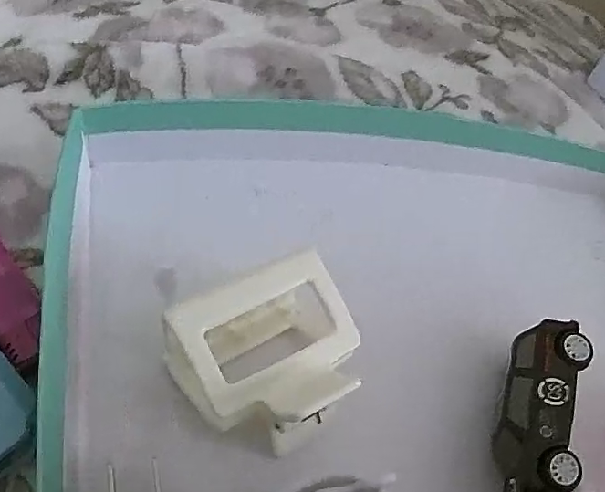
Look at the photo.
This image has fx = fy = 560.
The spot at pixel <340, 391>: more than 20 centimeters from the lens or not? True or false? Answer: False.
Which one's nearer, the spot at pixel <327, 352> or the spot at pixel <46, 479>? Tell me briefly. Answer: That would be the spot at pixel <46, 479>.
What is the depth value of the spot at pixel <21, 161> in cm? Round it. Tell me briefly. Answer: 22 centimeters.
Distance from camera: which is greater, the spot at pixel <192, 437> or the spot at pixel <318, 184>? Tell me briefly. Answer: The spot at pixel <318, 184> is further away.
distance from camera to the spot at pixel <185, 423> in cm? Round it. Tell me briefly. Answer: I'd estimate 16 centimeters.
